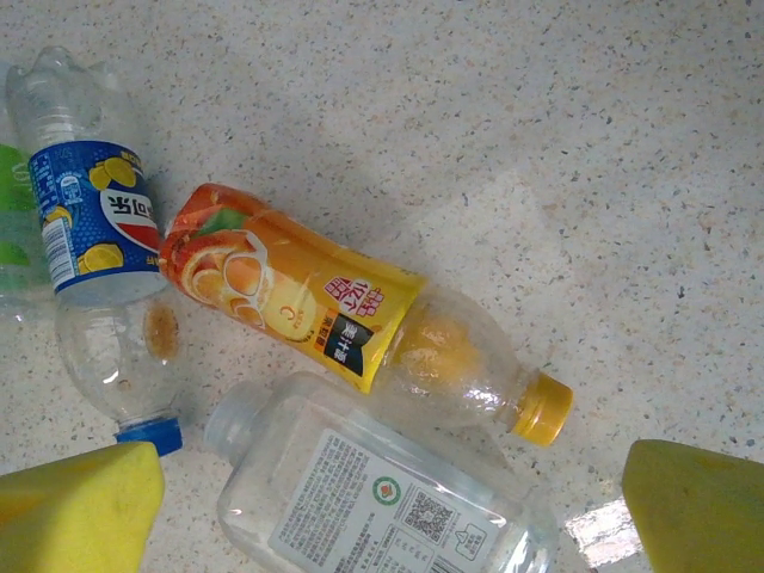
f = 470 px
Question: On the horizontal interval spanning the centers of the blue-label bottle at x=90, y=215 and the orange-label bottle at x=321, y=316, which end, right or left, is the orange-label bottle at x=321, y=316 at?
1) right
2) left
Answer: 1) right

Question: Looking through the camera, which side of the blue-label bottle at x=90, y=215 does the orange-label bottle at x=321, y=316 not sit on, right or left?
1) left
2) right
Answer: 1) left

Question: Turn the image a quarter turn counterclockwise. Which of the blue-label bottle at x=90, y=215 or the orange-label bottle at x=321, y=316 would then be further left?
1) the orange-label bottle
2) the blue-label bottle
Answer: 2) the blue-label bottle

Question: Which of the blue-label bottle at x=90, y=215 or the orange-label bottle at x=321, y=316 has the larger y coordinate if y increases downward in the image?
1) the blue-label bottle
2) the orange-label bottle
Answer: 2) the orange-label bottle

